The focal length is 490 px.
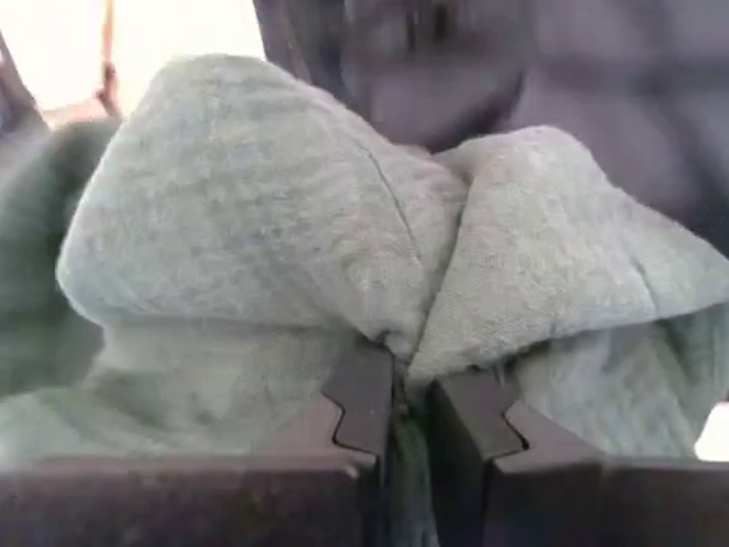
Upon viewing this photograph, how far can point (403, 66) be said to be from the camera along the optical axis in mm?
235

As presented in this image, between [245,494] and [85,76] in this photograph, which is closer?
[245,494]

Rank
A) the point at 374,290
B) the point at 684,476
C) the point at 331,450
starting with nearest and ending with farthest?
the point at 684,476 < the point at 331,450 < the point at 374,290

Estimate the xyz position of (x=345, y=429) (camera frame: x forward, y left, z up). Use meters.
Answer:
(0.062, 0.002, -0.020)

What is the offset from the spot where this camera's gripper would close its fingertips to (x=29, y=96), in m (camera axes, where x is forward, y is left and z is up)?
(0.129, 0.174, 0.105)

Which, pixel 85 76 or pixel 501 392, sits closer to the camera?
pixel 501 392

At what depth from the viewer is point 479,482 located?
0.063 meters

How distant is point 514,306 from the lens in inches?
3.47

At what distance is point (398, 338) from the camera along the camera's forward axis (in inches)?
3.61

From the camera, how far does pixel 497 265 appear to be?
93 mm

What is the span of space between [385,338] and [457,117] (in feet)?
0.554

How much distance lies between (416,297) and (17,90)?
0.817 ft

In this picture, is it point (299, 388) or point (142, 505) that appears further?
point (299, 388)

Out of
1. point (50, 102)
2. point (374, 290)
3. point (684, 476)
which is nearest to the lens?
point (684, 476)

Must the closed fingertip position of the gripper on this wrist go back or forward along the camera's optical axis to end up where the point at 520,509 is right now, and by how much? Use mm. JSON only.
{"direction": "back", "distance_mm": 56}

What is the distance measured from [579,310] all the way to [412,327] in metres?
0.030

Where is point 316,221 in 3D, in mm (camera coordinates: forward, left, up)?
(98, 9, 10)

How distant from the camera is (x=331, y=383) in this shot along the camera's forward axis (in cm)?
7.5

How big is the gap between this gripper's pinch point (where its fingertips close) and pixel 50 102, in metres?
0.232

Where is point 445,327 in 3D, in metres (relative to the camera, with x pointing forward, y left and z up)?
(0.088, -0.015, -0.010)

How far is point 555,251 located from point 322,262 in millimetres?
45

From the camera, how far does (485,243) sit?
0.096 meters

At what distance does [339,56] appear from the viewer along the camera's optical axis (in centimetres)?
23.8

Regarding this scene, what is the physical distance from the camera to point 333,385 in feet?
0.247

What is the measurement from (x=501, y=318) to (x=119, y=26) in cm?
24.9

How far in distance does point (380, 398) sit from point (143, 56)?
238mm
